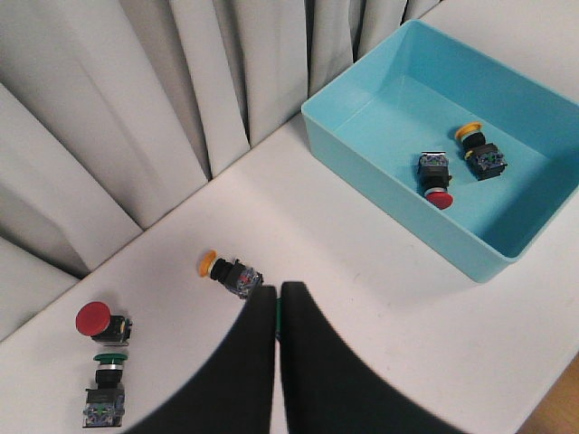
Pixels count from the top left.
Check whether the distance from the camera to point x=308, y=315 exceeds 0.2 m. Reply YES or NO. NO
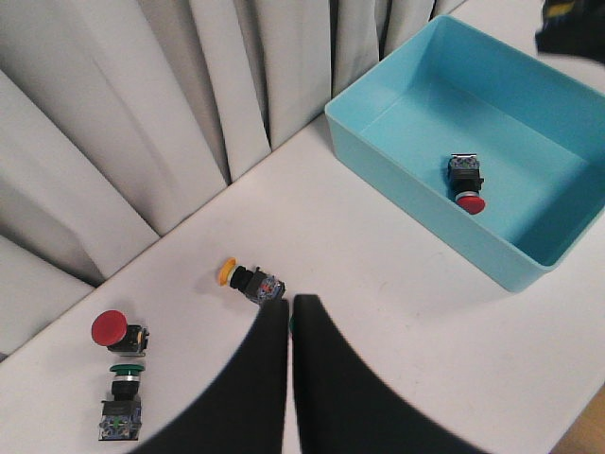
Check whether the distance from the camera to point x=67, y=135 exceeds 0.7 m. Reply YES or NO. NO
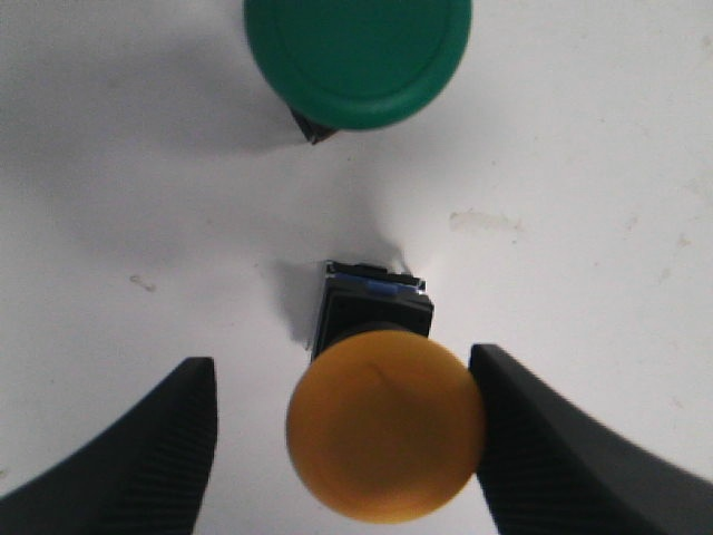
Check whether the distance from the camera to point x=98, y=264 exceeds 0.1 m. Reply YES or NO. YES
